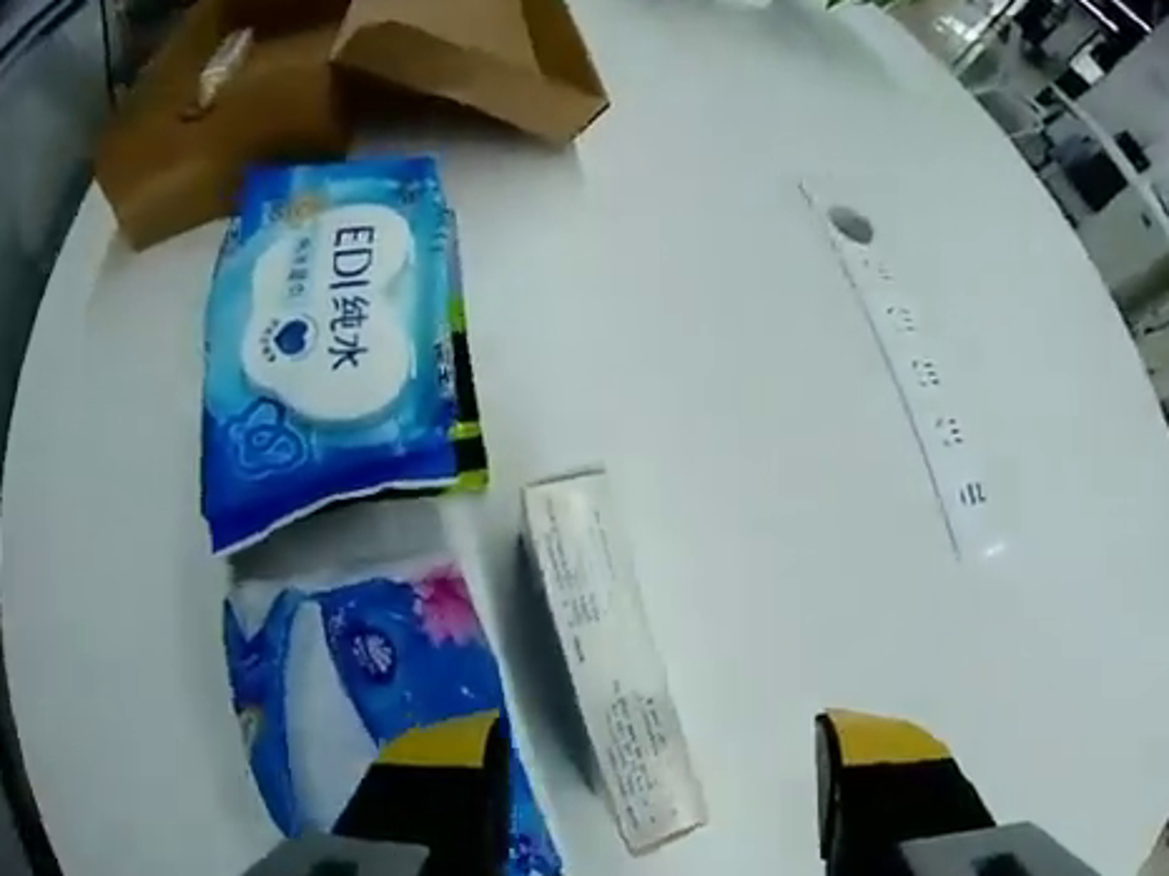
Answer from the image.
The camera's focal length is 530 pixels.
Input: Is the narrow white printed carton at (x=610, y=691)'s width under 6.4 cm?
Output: Yes.
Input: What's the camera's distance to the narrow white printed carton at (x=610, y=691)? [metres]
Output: 0.144 m.
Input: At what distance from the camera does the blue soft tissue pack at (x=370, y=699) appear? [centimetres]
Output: 12.6 cm.
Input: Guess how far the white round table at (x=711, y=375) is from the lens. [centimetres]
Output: 26.1 cm.
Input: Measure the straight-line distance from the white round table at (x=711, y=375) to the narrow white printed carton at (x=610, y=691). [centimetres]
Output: 16.9 cm.
